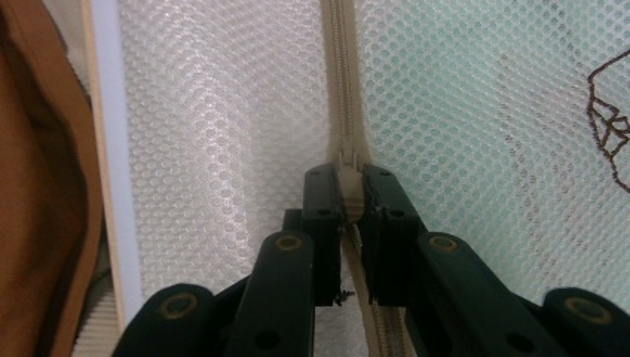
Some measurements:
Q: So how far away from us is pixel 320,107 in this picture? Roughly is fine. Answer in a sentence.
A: The camera is 11 cm from pixel 320,107.
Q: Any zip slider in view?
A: yep
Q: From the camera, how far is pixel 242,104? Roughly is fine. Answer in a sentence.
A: It's roughly 12 cm from the lens.
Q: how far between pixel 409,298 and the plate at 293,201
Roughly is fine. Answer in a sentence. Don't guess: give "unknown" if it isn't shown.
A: unknown
